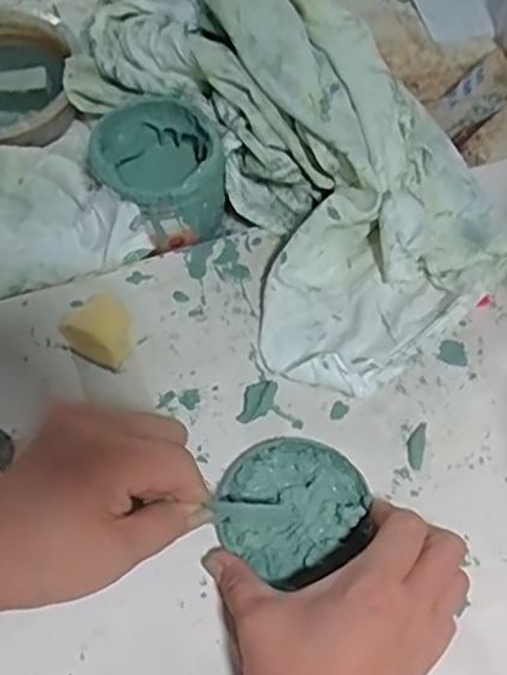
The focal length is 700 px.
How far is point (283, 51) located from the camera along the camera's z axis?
43.8cm

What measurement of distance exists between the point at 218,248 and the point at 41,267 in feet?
0.38

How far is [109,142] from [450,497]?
0.30 meters

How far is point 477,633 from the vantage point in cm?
36.1

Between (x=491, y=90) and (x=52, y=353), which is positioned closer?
(x=52, y=353)

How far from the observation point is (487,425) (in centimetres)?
41.3

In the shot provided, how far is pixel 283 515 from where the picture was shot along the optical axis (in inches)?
14.78

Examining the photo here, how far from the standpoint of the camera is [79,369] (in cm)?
43.0

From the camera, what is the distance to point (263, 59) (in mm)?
443

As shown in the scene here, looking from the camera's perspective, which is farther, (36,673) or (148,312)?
(148,312)

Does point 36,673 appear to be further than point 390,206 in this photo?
No

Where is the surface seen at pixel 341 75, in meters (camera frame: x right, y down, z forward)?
(0.055, -0.162, 0.443)

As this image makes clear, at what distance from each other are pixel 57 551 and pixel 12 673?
11.4cm

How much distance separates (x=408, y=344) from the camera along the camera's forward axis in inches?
16.92

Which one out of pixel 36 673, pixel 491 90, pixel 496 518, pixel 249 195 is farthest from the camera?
pixel 491 90

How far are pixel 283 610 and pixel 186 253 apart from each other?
0.771 ft

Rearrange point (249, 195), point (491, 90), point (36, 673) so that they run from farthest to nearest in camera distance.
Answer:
point (491, 90) > point (249, 195) > point (36, 673)

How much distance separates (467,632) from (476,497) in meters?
0.07

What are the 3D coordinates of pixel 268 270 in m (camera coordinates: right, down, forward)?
(0.009, -0.042, 0.444)

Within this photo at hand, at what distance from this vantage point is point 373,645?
0.997ft

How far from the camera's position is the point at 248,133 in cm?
45.3

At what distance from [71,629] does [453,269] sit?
1.016 feet

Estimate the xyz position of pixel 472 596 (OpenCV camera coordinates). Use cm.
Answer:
(11.8, 14.0, 37.0)
